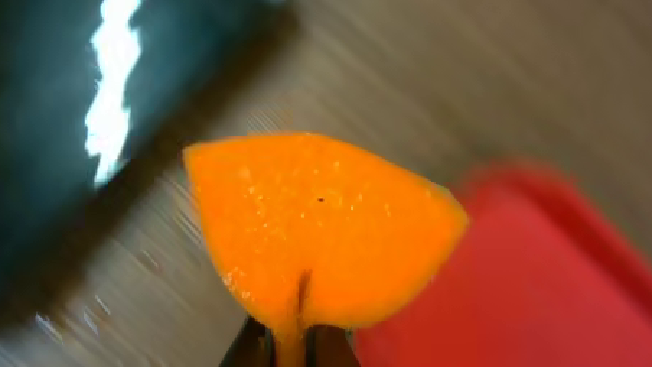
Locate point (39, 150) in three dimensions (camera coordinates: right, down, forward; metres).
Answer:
(-0.139, -0.016, 0.217)

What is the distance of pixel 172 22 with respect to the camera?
242 mm

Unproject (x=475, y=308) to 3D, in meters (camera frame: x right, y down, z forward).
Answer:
(0.078, 0.066, 0.255)

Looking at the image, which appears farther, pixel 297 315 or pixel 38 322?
pixel 38 322

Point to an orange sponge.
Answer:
(322, 230)

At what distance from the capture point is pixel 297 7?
264 millimetres

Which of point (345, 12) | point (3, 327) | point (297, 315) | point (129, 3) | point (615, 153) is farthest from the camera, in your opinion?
point (615, 153)

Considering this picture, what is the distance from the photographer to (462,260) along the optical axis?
258 millimetres

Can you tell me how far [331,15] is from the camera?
0.268 meters

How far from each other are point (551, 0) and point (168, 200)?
266 mm

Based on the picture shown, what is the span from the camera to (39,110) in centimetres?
22.0

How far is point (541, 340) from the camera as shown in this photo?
26.1 cm

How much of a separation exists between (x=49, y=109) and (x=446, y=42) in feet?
0.729

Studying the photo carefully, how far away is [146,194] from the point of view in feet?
0.749

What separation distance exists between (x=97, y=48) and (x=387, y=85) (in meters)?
0.158

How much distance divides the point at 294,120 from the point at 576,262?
17.7 cm

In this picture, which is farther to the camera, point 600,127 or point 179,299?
point 600,127

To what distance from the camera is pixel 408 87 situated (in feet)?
0.889
